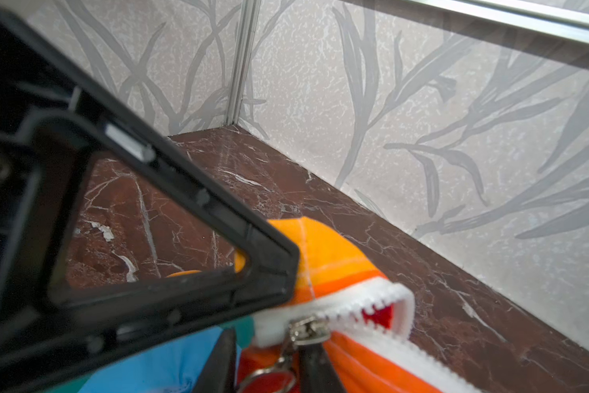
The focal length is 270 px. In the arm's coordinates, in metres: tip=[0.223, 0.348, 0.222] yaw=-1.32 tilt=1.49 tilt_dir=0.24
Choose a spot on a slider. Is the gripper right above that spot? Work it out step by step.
Slider: at (306, 329)
Spot straight below the gripper: (261, 341)
Offset right in the image: about 0.009 m
Offset up in the image: about -0.010 m (measured in the arm's xy plane; from this camera angle, the point appears above the landing spot)
Image right, in the arm's axes = (cos(yaw), sin(yaw)) = (cos(-1.32), sin(-1.32)) = (0.248, -0.969)
Image up, in the arm's axes = (-sin(yaw), cos(yaw)) = (0.969, 0.248)
Move = offset right * image right + offset up * image up = 0.009 * (0.248, -0.969) + (-0.010) * (0.969, 0.248) = (-0.007, -0.011) m
Goal = tip + move = (0.223, 0.348) + (-0.007, -0.011) = (0.216, 0.337) m
Distance to move = sqrt((-0.007)^2 + (-0.011)^2) = 0.013 m
Lined up (within 0.02 m)? 0.013 < 0.02, so yes
